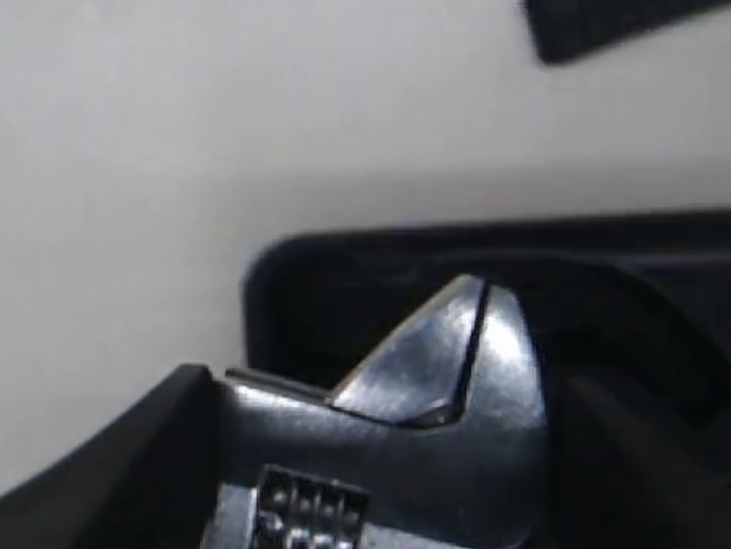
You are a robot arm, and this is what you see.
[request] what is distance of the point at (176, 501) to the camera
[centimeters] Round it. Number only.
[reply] 10
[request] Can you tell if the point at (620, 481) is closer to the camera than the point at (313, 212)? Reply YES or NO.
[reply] YES
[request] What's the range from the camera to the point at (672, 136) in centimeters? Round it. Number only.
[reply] 20
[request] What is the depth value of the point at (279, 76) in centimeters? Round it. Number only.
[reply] 21
